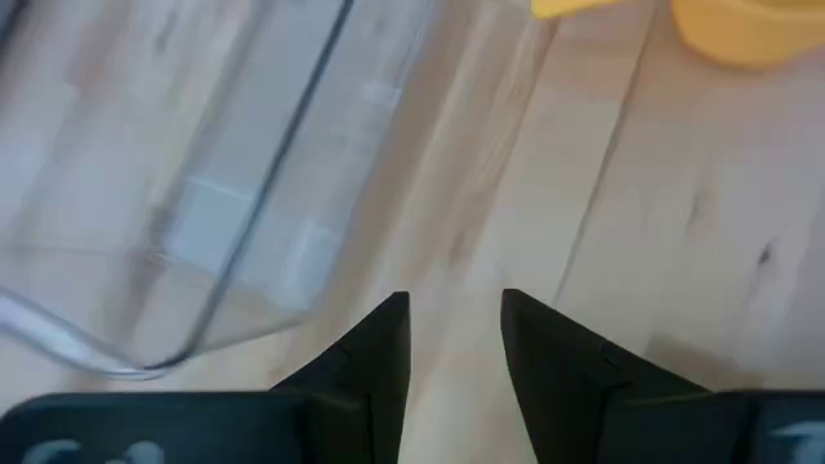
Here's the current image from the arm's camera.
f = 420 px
The alignment correction needed for the yellow cup seen at 749,32 in the end effector's frame is 12.8 cm right and 7.6 cm up.
The yellow cup seen at 749,32 lies ahead of the gripper tips, along the gripper axis, by 9.4 cm.
